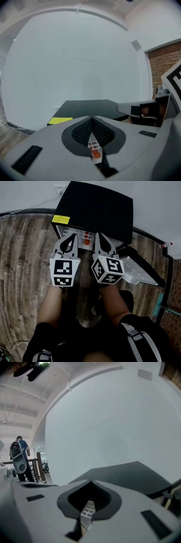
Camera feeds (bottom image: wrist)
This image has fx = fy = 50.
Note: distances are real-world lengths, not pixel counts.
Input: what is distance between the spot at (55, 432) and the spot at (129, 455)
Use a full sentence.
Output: Measured point to point, the spot at (55, 432) and the spot at (129, 455) are 1.115 m apart.
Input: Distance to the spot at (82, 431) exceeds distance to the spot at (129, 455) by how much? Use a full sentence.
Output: The additional distance from the camera to the spot at (82, 431), beyond the spot at (129, 455), is 0.194 m.
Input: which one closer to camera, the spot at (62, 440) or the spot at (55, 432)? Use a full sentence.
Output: Between the spot at (62, 440) and the spot at (55, 432), the one that comes first in depth is the spot at (62, 440).
